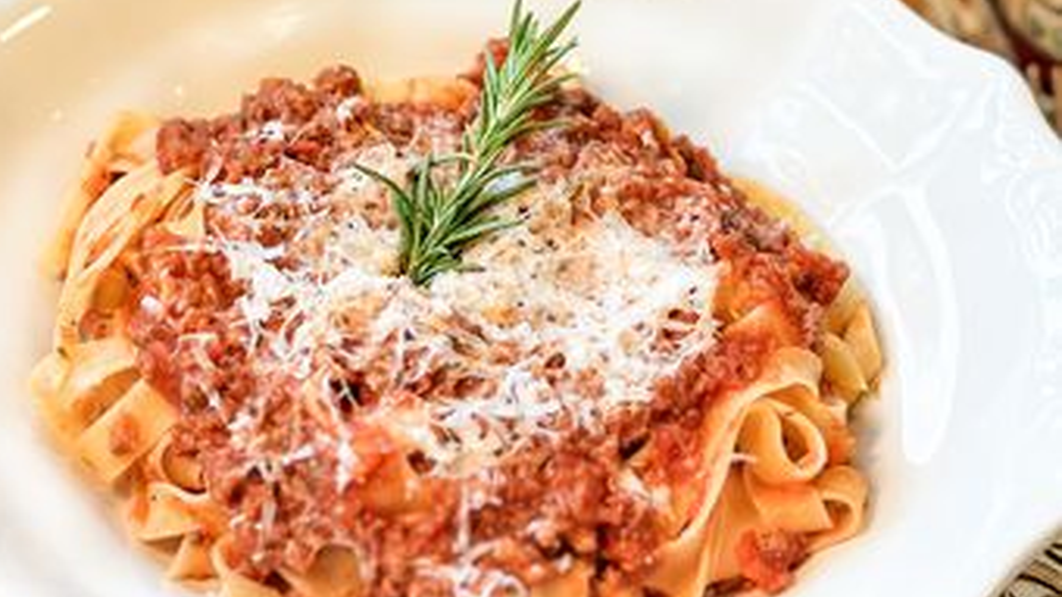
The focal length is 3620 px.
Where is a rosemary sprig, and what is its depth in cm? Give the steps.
Location: (482, 151)
Opposite edges: (410, 279), (576, 1)
Size in the image = √((576 − 410)² + (279 − 1)²) = 324 px
Physical size ≈ 6.7 cm
Depth = focal length × physical size / size in the image = 3620 × 6.7 / 324 = 74.9 cm
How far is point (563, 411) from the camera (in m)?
0.708
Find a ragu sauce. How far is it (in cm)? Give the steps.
Location: (457, 354)
Opposite edges: (132, 336), (807, 336)
Size in the image = 807 − 132 = 675 px
Physical size ≈ 13.5 cm
Depth = focal length × physical size / size in the image = 3620 × 13.5 / 675 = 72.4 cm
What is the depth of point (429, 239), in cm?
73.4
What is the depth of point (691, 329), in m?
0.724
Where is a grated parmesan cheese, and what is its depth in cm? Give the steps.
Location: (470, 323)
Opposite edges: (207, 242), (707, 342)
Size in the image = √((707 − 207)² + (342 − 242)²) = 510 px
Physical size ≈ 10.2 cm
Depth = focal length × physical size / size in the image = 3620 × 10.2 / 510 = 72.4 cm
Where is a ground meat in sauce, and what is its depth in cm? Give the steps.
Location: (363, 454)
Opposite edges: (145, 361), (813, 336)
Size in the image = √((813 − 145)² + (361 − 336)²) = 668 px
Physical size ≈ 13.2 cm
Depth = focal length × physical size / size in the image = 3620 × 13.2 / 668 = 71.5 cm
